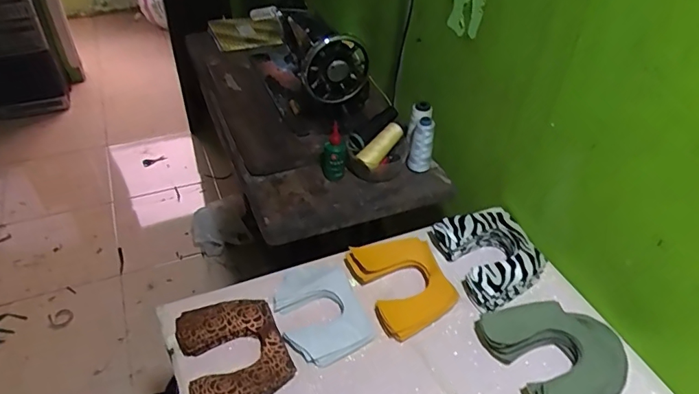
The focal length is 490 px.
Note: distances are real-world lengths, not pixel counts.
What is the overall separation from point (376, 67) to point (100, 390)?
4.038 feet

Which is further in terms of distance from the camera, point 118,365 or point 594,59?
point 118,365

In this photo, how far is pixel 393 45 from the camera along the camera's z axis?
1.301m

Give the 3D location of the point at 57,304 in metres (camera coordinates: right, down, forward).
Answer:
(-1.022, 0.377, 1.708)

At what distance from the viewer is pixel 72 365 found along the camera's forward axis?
4.991 feet

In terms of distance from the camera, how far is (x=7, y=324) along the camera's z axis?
1.621m

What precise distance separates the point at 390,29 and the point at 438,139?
0.353 m

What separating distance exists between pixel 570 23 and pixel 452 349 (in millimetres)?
495

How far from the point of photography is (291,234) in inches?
33.93

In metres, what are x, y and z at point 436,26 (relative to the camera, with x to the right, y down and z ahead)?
(0.186, -0.365, 1.067)

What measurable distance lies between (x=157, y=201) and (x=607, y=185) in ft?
5.991

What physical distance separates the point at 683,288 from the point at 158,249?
1662 millimetres

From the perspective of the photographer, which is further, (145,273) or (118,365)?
(145,273)

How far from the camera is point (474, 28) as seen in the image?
0.912 metres

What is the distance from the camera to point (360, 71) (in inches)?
39.01

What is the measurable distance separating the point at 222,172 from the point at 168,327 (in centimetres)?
153.3

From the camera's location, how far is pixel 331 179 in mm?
989

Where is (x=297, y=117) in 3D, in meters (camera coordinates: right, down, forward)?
(-0.113, -0.173, 1.074)

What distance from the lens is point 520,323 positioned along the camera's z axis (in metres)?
0.697

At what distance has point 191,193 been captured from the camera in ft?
7.109

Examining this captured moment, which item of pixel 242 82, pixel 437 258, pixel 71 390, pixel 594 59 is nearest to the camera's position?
pixel 594 59

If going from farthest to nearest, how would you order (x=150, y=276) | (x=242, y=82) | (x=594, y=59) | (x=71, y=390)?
(x=150, y=276)
(x=71, y=390)
(x=242, y=82)
(x=594, y=59)

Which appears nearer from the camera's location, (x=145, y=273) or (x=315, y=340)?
(x=315, y=340)
